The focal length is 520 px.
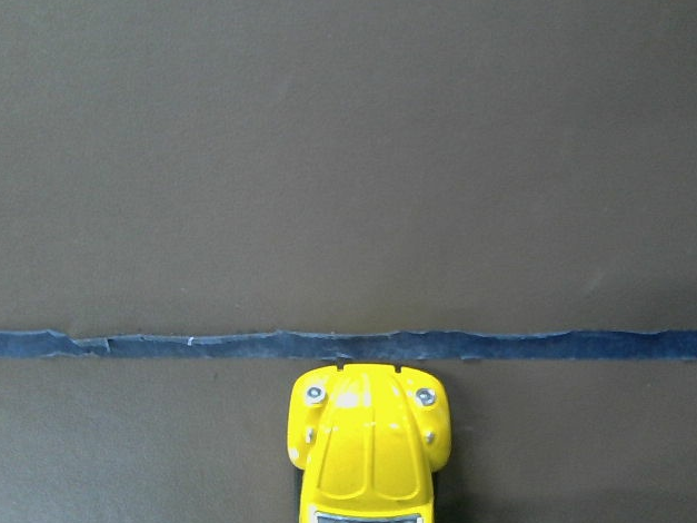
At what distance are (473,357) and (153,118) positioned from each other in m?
0.12

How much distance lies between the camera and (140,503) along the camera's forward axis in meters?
0.17

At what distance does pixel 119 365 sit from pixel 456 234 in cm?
11.2

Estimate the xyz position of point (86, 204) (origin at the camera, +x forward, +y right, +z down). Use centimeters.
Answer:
(15.2, -7.7, -1.7)

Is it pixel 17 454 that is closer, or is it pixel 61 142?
pixel 61 142

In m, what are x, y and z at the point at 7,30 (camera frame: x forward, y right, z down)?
(0.142, -0.094, -0.063)

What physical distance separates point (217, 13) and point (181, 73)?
19 mm

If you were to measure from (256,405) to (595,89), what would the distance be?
0.14 m

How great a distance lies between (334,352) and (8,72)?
0.12 metres

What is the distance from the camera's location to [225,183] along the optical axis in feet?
0.49

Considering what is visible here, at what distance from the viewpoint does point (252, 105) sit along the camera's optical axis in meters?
0.14

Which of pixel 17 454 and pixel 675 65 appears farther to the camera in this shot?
pixel 17 454

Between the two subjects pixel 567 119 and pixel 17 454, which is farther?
pixel 17 454

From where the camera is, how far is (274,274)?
0.15m

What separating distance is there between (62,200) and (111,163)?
0.062 ft

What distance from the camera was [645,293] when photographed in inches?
6.11

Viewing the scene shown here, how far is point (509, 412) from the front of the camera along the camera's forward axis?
0.539ft

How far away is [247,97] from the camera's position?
0.475ft

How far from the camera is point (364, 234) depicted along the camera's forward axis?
0.15 metres

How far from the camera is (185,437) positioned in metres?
0.17

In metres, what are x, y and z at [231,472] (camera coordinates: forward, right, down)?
(0.170, -0.038, 0.069)
